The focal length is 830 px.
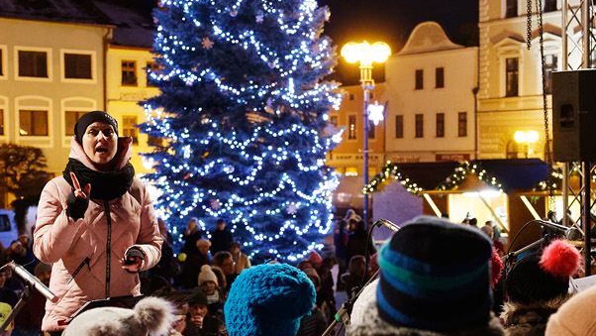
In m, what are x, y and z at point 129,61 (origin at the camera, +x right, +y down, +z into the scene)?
(-7.28, -4.62, 36.80)

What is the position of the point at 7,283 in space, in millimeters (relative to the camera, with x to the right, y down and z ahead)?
(-3662, 1466, 10854)

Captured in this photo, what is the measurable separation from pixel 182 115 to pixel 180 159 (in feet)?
2.97

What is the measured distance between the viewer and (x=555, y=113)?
22.0ft

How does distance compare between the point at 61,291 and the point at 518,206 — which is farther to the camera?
the point at 518,206

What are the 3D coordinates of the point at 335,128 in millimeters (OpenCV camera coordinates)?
(838, -873, 18291)

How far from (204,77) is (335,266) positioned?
186 inches

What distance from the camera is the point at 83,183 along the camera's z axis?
14.9 feet

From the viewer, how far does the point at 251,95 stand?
17.2 m

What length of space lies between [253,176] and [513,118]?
71.9 ft

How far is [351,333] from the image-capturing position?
7.38 ft

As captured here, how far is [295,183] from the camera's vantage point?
1733 centimetres

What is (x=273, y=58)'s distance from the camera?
1743cm

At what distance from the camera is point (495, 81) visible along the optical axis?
3682cm

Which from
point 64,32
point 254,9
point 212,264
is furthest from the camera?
point 64,32

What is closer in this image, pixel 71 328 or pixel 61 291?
pixel 71 328

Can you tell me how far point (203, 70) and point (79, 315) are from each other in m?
14.9

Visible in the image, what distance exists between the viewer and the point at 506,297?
12.0 feet

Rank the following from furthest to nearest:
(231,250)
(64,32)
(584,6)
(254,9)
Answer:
(64,32)
(254,9)
(231,250)
(584,6)

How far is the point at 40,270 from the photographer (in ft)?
33.6

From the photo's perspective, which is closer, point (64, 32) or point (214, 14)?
point (214, 14)

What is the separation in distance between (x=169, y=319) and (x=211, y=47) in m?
14.3

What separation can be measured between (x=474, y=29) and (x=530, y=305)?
38306mm
